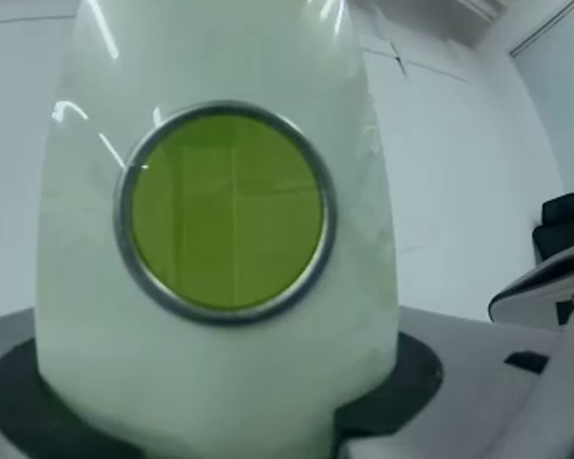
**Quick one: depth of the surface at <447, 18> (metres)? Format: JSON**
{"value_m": 1.92}

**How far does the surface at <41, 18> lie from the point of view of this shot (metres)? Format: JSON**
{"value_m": 0.55}

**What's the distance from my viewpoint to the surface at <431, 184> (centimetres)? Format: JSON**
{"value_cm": 131}

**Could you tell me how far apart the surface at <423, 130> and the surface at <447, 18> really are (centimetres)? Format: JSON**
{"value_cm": 171}

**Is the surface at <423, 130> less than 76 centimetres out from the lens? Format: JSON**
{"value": false}

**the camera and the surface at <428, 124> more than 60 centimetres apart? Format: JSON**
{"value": true}

